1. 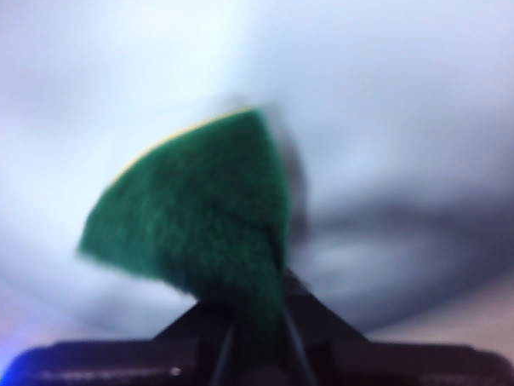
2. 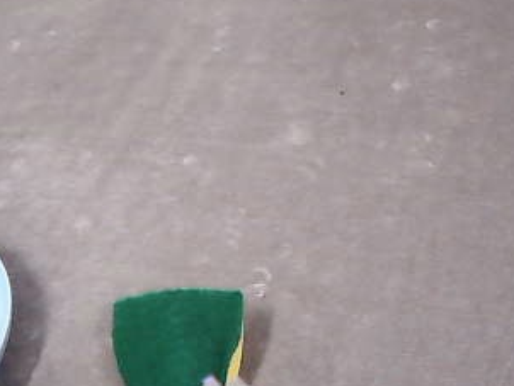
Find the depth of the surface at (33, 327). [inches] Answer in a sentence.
From the look of it, the surface at (33, 327) is 16.6 in from the camera.

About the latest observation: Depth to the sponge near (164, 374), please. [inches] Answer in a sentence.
From the look of it, the sponge near (164, 374) is 13.7 in from the camera.

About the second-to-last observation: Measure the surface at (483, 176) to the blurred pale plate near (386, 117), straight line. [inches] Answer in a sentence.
The distance of the surface at (483, 176) from the blurred pale plate near (386, 117) is about 1.9 in.

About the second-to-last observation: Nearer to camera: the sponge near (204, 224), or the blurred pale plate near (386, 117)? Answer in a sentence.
Of the sponge near (204, 224) and the blurred pale plate near (386, 117), the shallower in depth is the sponge.

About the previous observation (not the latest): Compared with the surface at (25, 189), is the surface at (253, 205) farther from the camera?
No.

